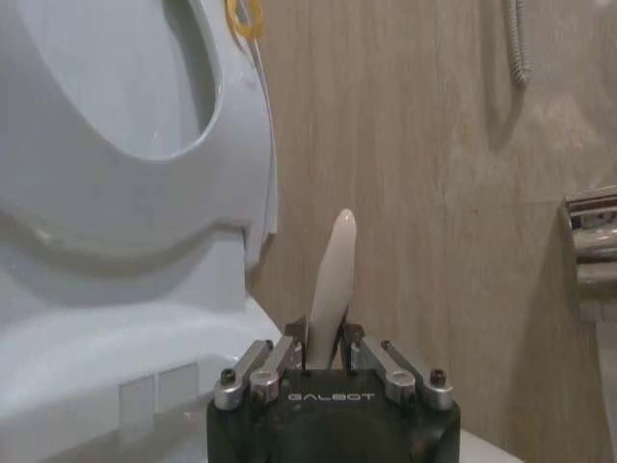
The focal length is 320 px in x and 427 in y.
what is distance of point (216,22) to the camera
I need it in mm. Maybe 428 millimetres.
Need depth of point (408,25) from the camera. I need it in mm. 675 millimetres from the camera.
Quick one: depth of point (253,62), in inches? Roughly 18.4 inches.
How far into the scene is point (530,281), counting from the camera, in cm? Around 53.2 centimetres.
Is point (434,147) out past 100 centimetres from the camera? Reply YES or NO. NO
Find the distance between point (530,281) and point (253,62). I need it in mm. Approximately 535 millimetres.
